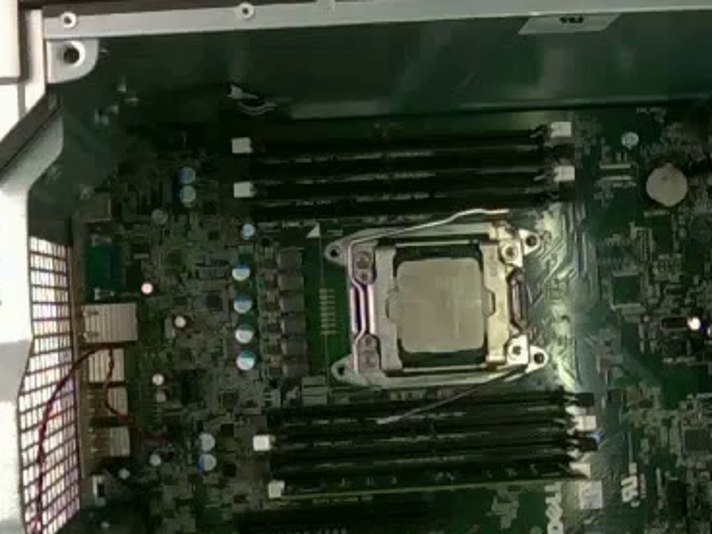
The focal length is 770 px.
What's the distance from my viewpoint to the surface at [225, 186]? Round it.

The estimated depth of the surface at [225, 186] from the camera is 13 inches.

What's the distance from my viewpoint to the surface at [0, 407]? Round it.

The estimated depth of the surface at [0, 407] from the camera is 8 inches.

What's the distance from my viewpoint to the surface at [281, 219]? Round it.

The estimated depth of the surface at [281, 219] from the camera is 13 inches.

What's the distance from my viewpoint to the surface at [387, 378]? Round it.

The estimated depth of the surface at [387, 378] from the camera is 13 inches.

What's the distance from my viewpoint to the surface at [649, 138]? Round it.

The estimated depth of the surface at [649, 138] from the camera is 14 inches.

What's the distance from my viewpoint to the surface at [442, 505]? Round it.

The estimated depth of the surface at [442, 505] from the camera is 12 inches.

